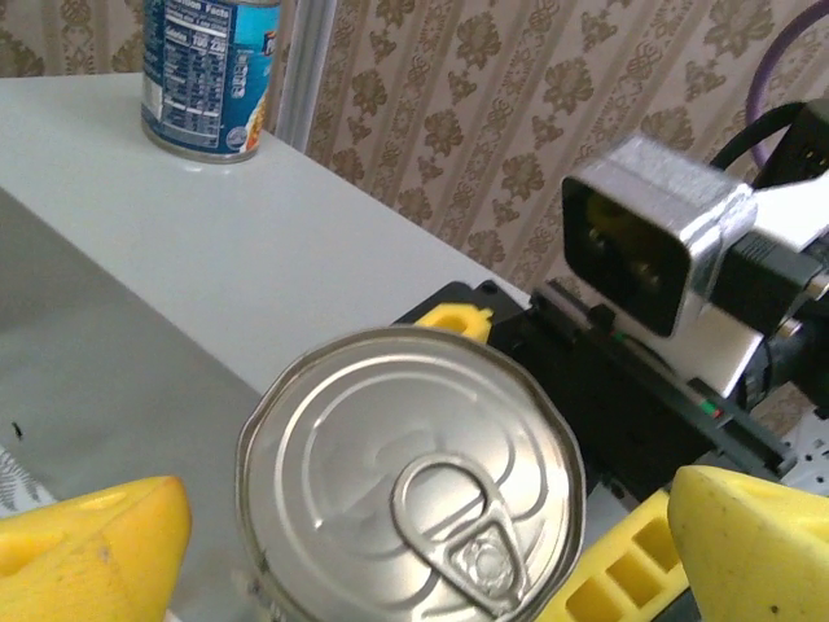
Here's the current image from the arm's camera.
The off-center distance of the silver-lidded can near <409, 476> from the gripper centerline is 0.4 cm to the left.
